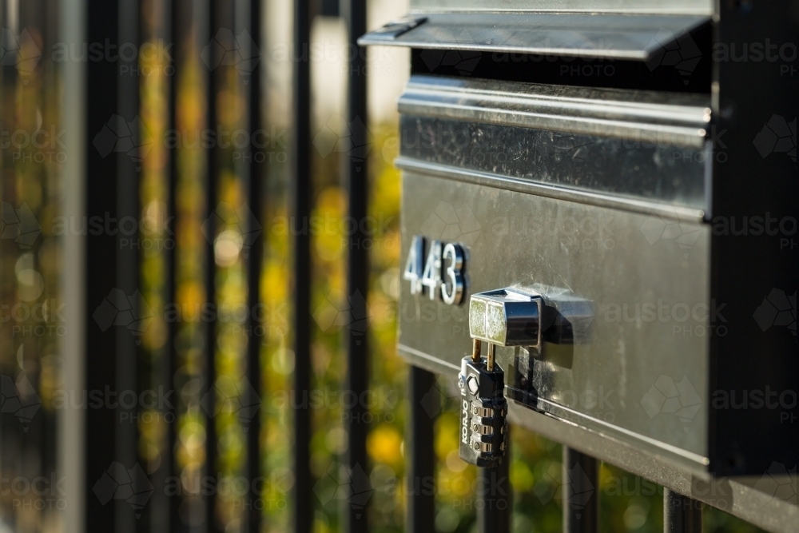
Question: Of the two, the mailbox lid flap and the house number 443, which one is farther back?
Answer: the house number 443

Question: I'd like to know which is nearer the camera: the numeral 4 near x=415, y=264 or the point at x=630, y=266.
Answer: The point at x=630, y=266 is closest.

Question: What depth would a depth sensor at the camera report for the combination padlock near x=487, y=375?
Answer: 27.0 inches from the camera.

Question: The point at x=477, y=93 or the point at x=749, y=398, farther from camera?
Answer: Probably the point at x=477, y=93.

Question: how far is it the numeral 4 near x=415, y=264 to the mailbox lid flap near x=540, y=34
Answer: Close to 6.6 inches.

